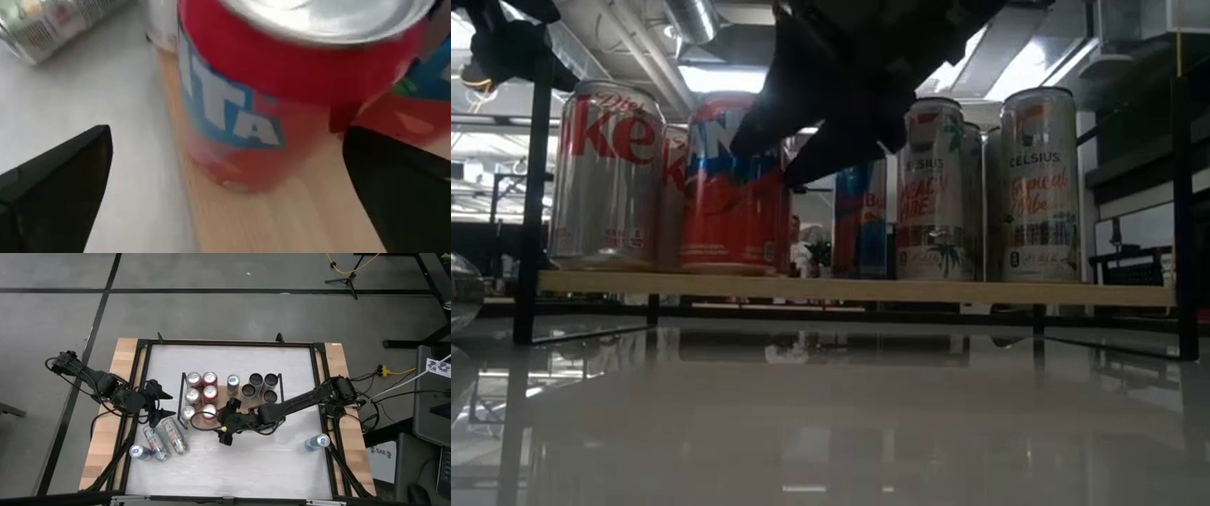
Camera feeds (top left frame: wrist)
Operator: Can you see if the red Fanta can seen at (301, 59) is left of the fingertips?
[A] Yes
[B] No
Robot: [B] No
